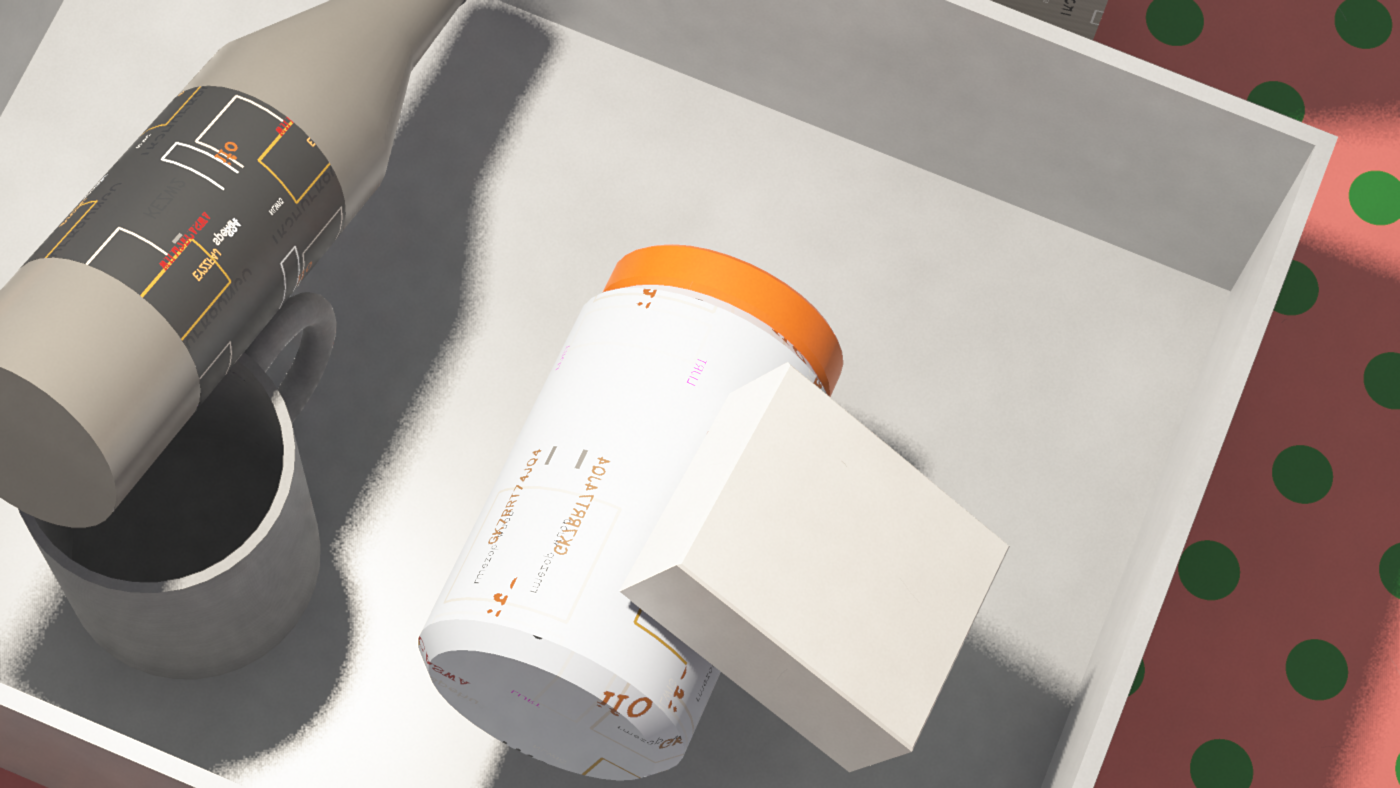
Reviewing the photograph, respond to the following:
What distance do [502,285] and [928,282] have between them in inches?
5.41

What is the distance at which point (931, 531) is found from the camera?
0.83 meters

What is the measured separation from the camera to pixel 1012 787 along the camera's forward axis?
3.055 feet

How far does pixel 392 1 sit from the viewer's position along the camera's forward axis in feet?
2.92

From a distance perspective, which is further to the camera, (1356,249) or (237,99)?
(1356,249)

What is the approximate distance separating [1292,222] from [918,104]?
139mm

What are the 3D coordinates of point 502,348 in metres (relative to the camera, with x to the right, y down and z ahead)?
(-0.063, -0.014, 0.971)

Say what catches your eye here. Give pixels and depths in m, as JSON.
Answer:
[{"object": "box", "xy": [817, 570], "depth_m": 0.811}, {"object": "jar", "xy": [595, 509], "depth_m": 0.830}]

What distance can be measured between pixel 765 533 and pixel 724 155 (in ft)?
0.73

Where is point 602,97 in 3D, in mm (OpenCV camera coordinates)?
(-32, -97, 1001)

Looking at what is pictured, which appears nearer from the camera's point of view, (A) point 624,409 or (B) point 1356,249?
(A) point 624,409

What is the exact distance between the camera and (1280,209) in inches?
35.98

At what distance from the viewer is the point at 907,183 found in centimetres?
99.6

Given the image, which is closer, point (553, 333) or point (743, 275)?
point (743, 275)

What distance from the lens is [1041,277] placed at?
0.99 m

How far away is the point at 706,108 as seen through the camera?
1.00m

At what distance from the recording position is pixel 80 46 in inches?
39.31

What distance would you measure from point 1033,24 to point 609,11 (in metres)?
0.16
